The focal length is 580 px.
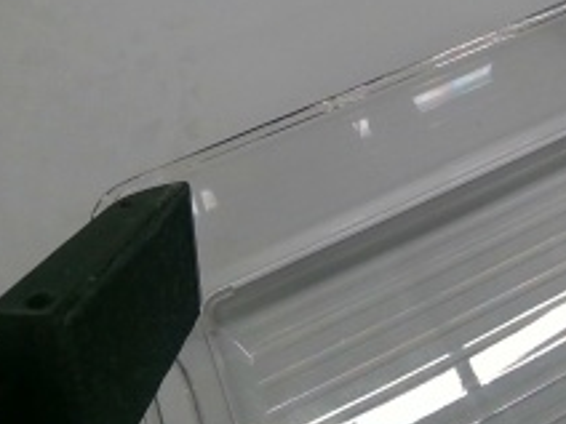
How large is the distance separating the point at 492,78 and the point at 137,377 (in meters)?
0.21

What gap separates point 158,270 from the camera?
8.9 cm

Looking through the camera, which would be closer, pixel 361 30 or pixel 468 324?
pixel 468 324

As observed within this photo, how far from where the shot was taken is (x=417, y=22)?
0.27 m

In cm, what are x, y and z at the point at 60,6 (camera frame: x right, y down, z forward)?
(-11.8, -11.1, 32.6)

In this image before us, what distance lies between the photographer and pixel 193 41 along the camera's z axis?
0.29 meters

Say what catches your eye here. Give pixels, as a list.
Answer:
- clear plastic tray (452, 257)

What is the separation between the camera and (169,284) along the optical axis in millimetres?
93

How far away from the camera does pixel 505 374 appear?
0.19 meters

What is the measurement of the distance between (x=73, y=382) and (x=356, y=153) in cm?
18.4

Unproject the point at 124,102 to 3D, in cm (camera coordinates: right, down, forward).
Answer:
(-7.3, -5.2, 28.2)

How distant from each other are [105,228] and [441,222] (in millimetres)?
156

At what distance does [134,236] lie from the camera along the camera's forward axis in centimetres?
8.4

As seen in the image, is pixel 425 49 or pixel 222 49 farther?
pixel 222 49

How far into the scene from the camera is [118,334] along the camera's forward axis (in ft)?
0.26

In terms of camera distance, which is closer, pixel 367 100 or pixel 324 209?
pixel 324 209

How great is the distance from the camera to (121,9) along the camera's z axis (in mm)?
315

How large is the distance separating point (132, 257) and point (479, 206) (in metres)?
0.17
